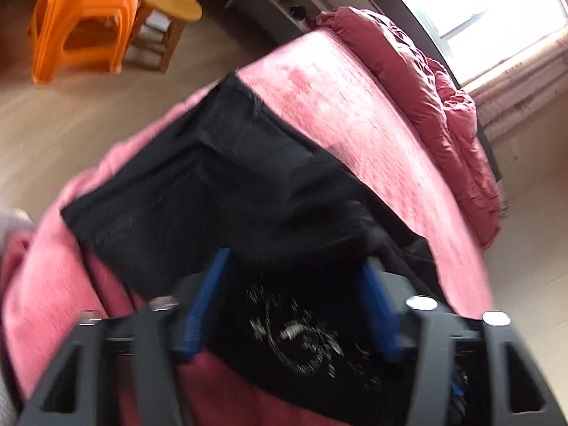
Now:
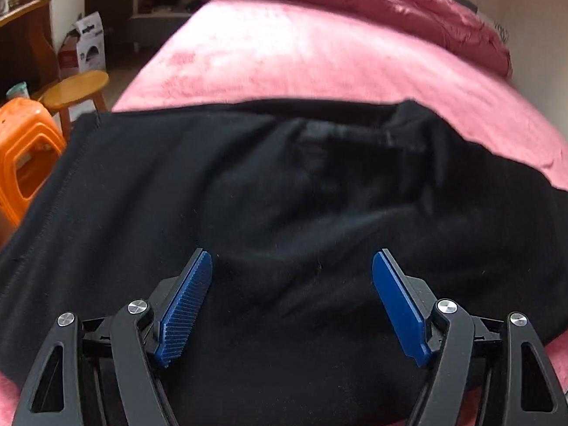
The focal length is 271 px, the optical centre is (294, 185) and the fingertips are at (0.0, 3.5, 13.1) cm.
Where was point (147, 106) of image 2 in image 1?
[271, 108]
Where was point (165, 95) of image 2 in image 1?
[284, 108]
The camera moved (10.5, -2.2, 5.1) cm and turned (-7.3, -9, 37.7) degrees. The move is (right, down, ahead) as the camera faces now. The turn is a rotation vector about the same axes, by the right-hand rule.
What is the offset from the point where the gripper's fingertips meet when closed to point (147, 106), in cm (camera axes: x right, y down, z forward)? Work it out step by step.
Same point in image 1: (271, 108)
Lens distortion: too large to triangulate
Depth by eye ~ 23.8 cm
Right of the camera ~ -15.0 cm
Down from the camera ~ -8.0 cm
From the fingertips = (right, down, depth) - fingertips = (-15.0, -8.0, 23.8) - (0.0, 3.5, 13.1) = (-15.0, -11.5, 10.7) cm
Is that point where the fingertips would close? no
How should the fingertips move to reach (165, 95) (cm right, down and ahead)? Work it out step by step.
Same point in image 1: (284, 108)
Lens distortion: too large to triangulate
Depth by eye ~ 25.3 cm
Right of the camera ~ -13.7 cm
Down from the camera ~ -9.6 cm
From the fingertips = (right, down, depth) - fingertips = (-13.7, -9.6, 25.3) - (0.0, 3.5, 13.1) = (-13.7, -13.1, 12.2) cm
Is that point where the fingertips would close? no
